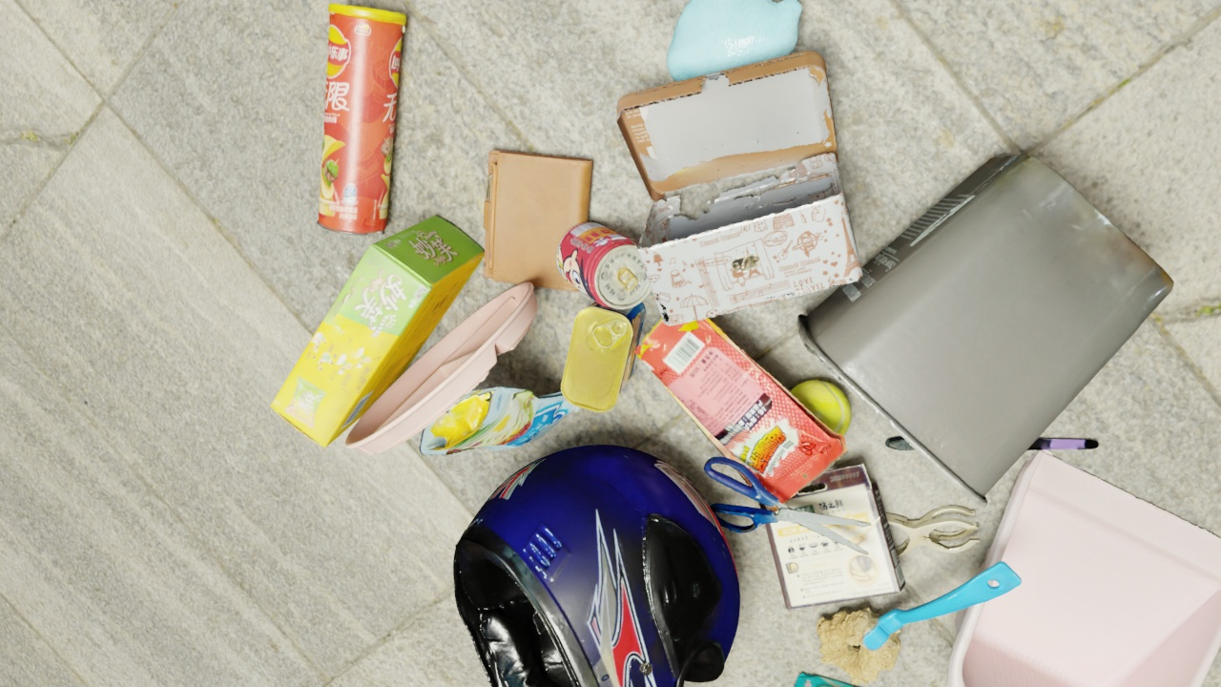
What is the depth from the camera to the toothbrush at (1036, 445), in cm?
83.0
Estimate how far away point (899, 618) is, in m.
0.817
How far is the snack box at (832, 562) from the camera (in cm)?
85.9
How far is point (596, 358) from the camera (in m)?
0.832
